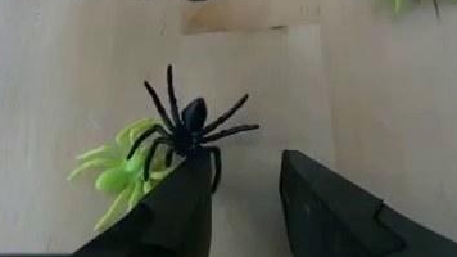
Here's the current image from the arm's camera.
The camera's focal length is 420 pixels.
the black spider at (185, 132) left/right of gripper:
left
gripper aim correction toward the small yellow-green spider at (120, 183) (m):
left 0.035; down 0.005
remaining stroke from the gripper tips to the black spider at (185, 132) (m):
0.006
